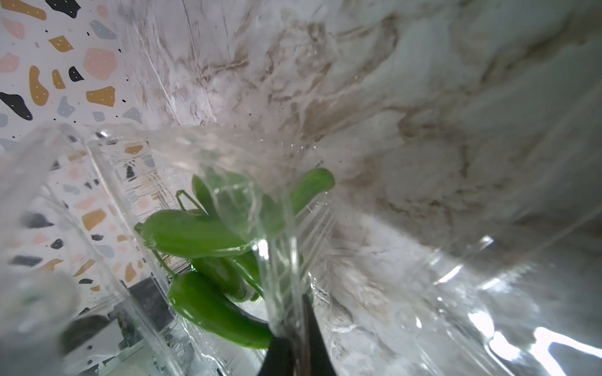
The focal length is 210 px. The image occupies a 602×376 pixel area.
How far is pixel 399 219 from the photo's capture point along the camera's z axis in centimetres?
9.8

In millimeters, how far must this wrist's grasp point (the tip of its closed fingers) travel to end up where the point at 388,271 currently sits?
51

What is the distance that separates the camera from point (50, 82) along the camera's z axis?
1.354 feet

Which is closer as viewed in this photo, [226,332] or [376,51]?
[376,51]

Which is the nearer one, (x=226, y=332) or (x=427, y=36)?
(x=427, y=36)

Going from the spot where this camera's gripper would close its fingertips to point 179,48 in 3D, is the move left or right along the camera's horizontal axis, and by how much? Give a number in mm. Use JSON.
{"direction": "left", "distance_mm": 117}

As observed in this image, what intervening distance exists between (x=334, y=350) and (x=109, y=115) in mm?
629

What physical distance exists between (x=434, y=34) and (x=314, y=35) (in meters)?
0.053

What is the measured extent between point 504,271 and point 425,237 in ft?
0.085

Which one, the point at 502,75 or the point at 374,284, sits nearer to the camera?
the point at 502,75

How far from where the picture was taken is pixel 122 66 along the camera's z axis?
18.58 inches

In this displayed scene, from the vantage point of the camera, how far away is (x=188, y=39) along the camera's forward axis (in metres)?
0.191

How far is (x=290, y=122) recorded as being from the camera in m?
0.130

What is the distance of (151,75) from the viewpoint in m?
0.307

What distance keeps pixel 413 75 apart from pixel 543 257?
7.0 centimetres

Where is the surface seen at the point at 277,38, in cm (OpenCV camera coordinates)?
(-1.1, -7.7, 11.7)

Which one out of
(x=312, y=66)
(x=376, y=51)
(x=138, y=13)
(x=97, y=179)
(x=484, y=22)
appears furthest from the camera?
(x=97, y=179)

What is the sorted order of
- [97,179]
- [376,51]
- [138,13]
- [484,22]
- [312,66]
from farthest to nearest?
[97,179], [138,13], [312,66], [376,51], [484,22]

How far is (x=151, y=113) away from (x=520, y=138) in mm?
458

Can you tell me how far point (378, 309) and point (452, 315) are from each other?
0.040 metres

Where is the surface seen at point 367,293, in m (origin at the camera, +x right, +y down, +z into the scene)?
(0.043, 0.060, 0.127)

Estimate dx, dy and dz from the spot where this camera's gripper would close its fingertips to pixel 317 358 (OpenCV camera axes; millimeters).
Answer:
(5, -4, -34)

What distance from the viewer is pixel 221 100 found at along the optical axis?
7.15 inches

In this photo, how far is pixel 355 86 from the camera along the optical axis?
9.4 centimetres

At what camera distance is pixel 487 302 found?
8.2cm

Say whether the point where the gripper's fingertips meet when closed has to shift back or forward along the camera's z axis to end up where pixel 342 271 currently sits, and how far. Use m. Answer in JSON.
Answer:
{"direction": "forward", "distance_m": 0.042}

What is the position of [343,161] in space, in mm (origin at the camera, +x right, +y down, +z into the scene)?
(24, -12, 111)
